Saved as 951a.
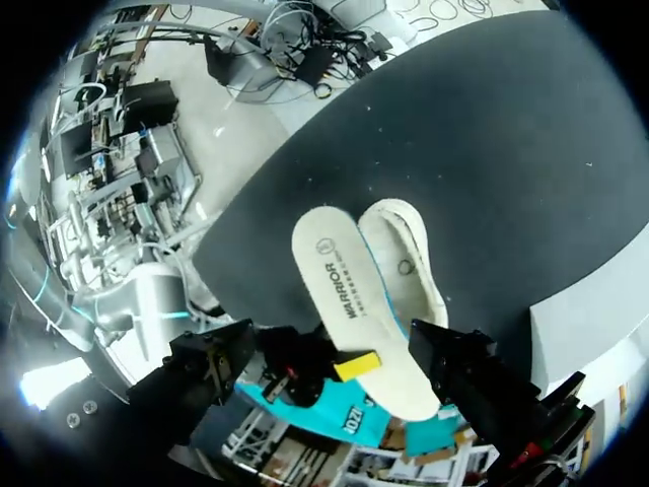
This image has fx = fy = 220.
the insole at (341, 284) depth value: 7 in
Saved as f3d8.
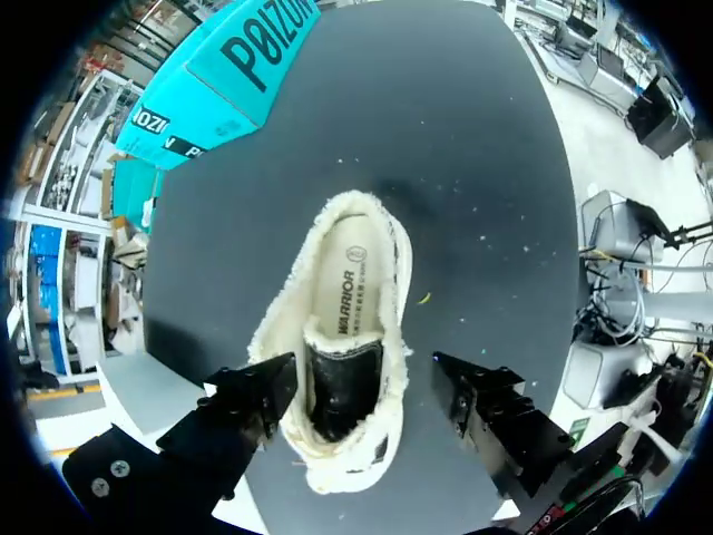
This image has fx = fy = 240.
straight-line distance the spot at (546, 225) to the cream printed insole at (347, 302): 7 in
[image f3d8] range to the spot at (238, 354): 9 in
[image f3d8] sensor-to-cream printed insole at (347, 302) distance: 6 in
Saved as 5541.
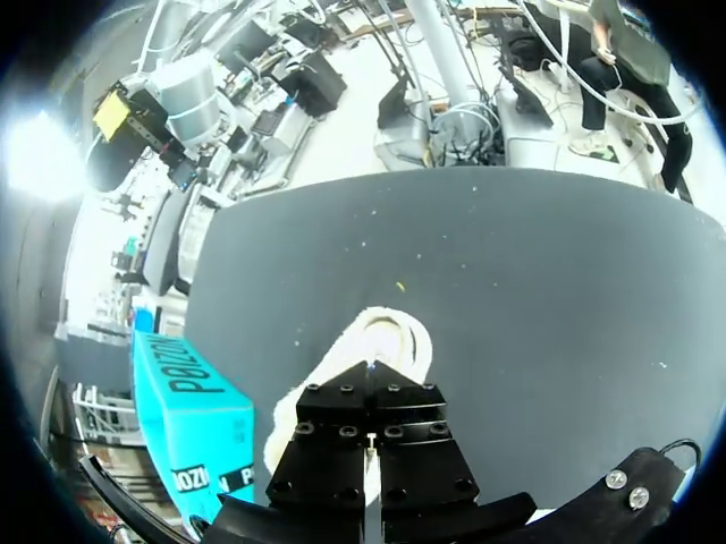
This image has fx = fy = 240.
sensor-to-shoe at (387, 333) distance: 8 in
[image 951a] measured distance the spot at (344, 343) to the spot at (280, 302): 12 in
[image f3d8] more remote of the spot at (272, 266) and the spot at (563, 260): The spot at (272, 266)
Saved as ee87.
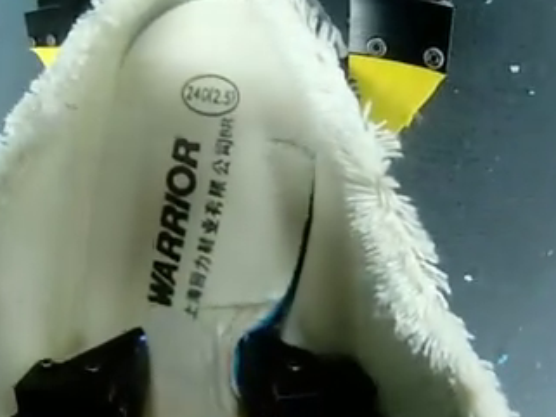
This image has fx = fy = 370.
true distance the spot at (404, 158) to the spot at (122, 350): 4 in
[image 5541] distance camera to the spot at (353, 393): 3 in
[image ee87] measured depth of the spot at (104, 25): 3 in
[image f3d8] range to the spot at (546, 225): 6 in
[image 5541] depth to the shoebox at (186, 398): 9 in
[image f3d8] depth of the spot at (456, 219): 7 in
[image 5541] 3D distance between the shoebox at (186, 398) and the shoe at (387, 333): 12 in
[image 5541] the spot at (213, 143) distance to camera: 97 in
